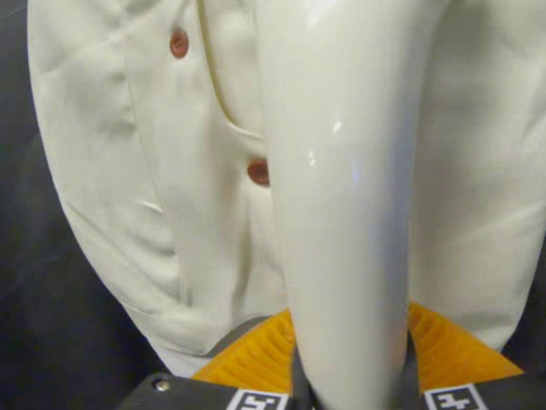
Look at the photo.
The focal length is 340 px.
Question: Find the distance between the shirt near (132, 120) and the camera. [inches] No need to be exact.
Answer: 8 inches.

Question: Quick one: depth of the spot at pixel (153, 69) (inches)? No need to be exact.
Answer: 7 inches.

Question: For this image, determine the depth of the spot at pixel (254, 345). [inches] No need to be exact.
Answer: 4 inches.

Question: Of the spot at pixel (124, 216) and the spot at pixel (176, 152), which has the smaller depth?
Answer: The spot at pixel (176, 152).

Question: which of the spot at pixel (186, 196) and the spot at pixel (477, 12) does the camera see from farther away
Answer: The spot at pixel (186, 196).

